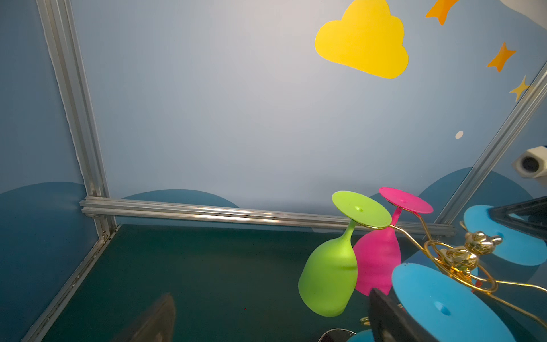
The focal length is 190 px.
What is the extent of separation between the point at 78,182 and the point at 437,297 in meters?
0.643

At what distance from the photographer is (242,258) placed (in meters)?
0.525

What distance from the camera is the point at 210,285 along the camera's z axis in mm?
443

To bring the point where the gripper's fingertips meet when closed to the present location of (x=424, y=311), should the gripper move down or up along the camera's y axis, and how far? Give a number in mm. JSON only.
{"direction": "down", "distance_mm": 29}

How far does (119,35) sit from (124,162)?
242mm

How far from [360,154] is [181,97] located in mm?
501

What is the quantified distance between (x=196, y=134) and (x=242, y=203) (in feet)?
0.733

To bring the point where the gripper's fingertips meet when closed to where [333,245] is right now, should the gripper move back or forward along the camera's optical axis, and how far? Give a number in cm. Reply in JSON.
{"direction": "forward", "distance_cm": 18.7}

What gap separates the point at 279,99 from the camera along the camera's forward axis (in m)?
0.461

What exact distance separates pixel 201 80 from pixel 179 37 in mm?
74

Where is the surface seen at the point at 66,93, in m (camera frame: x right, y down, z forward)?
(-0.394, -0.178, 0.375)

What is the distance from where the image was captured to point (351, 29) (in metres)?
0.421

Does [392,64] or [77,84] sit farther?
[392,64]

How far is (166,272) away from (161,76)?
39.9cm

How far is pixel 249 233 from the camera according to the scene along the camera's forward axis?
0.609 m

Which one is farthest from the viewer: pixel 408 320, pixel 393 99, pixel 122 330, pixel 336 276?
pixel 393 99

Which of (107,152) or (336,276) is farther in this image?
(107,152)

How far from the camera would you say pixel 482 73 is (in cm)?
52.0

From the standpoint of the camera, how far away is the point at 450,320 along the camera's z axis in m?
0.134

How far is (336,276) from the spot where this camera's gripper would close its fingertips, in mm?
212

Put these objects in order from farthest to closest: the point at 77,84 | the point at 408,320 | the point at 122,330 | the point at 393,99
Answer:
1. the point at 393,99
2. the point at 77,84
3. the point at 122,330
4. the point at 408,320

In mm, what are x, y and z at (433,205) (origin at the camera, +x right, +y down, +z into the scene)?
(637, 53, 743)

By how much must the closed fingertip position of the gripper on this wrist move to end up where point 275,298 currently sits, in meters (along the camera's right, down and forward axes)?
(0.017, 0.185, 0.358)

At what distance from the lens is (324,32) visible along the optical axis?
0.415m

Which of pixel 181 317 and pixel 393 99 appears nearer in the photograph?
pixel 181 317

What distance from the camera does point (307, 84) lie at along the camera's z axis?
45.7 cm

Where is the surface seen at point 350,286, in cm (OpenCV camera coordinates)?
(11.9, 13.0, 27.9)
